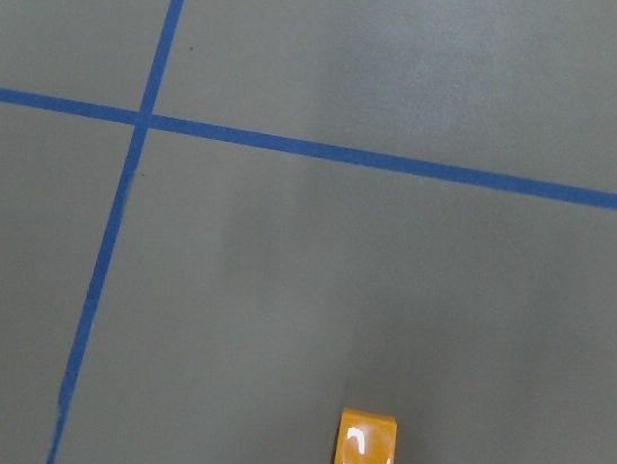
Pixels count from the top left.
Q: How far is it from the spot at 313,186 over to the spot at 60,286? Measure in inches. No need to be exact.
A: Just about 7 inches.
Q: distance camera the spot at 481,453
Measure in inches. No need to be exact.
A: I'd say 12 inches.
Q: What depth would a depth sensor at the camera report for the spot at 581,93? Measure in inches. No need to be exact.
A: Roughly 13 inches.
Q: Give the depth of the spot at 162,233 relative to the camera. Measure in inches. No need to be exact.
A: 14 inches.
Q: What's the depth to the spot at 279,425? Measure in inches. No need to be exact.
A: 13 inches.
Q: I'd like the distance from the camera to the spot at 60,286. Measure in inches. No need to be exact.
A: Somewhere near 14 inches.
Q: What distance is the spot at 313,186 from the camera at? Measure in inches. No need to be exact.
A: Somewhere near 13 inches.
